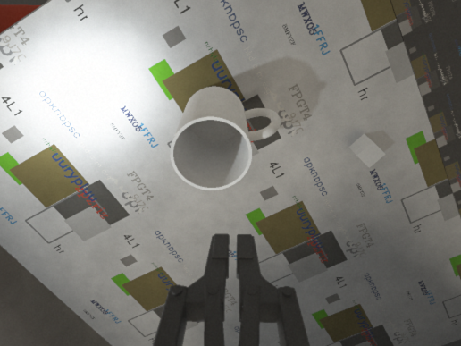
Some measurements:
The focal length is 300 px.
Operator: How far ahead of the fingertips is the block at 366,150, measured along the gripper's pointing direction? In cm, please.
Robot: 22.4 centimetres ahead.
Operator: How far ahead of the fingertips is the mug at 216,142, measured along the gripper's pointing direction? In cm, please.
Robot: 23.9 centimetres ahead.
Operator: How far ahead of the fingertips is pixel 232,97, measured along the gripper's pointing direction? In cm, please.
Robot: 22.0 centimetres ahead.
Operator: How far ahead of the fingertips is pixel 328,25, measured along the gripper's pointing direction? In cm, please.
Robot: 24.6 centimetres ahead.
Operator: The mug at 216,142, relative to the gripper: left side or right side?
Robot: From what I can see, left.
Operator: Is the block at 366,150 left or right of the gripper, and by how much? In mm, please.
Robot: Just about 170 millimetres right.
